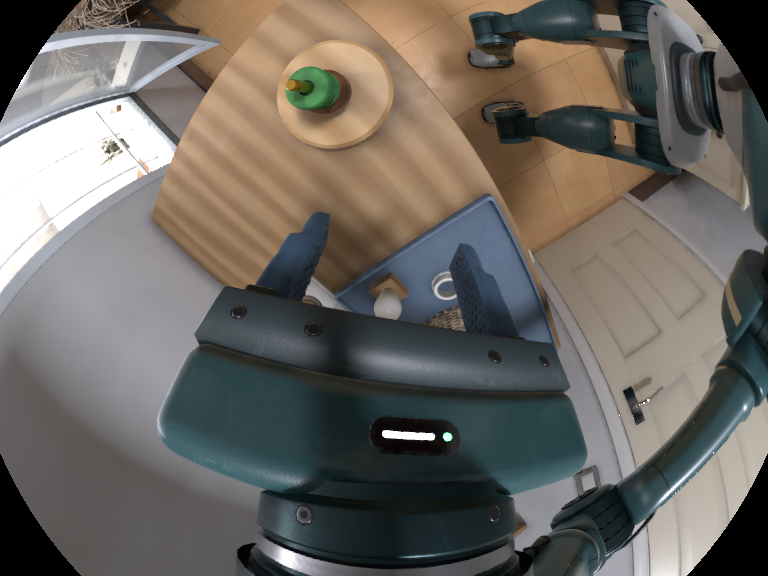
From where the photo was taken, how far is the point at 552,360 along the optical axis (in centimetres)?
6.9

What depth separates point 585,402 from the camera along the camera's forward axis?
2.142 feet

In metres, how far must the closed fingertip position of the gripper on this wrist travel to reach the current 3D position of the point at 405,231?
0.254

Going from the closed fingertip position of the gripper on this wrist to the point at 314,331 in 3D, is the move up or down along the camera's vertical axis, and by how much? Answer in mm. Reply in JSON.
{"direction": "down", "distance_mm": 39}

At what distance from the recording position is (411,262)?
42.3 centimetres

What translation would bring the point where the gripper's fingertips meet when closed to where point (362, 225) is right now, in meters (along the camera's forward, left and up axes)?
(0.241, 0.040, 0.071)

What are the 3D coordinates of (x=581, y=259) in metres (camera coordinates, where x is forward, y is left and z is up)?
(1.021, -1.024, 0.148)

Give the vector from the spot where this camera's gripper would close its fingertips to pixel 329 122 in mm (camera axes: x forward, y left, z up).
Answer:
(111, 73, 177)

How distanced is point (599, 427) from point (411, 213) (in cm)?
95.2

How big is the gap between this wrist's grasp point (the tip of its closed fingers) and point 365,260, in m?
0.287

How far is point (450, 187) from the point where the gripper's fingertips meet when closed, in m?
0.245

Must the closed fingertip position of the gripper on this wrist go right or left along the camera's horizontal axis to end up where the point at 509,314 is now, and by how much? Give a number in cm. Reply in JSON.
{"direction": "right", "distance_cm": 5.1}

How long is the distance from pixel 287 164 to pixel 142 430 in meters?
0.484

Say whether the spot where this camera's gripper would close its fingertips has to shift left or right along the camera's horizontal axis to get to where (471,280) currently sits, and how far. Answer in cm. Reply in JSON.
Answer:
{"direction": "right", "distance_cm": 3.9}

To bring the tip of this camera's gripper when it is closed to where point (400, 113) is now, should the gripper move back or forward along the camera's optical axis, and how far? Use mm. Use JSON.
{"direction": "forward", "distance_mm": 128}

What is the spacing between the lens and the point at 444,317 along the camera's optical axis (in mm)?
480

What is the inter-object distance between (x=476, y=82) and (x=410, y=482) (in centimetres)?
122.6

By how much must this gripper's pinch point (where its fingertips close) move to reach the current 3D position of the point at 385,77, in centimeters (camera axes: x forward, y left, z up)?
(7.3, 0.4, 21.8)

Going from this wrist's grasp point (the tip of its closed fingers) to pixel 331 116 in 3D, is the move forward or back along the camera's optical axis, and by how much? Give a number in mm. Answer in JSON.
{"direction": "forward", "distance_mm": 106}

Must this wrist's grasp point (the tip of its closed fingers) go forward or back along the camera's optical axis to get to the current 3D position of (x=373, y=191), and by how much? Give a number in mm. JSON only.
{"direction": "forward", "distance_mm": 204}
